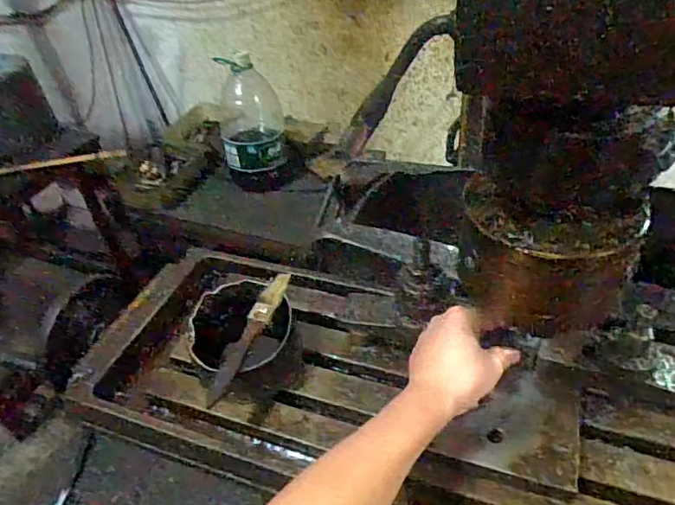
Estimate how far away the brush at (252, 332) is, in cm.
50.4
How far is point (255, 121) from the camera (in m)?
1.408
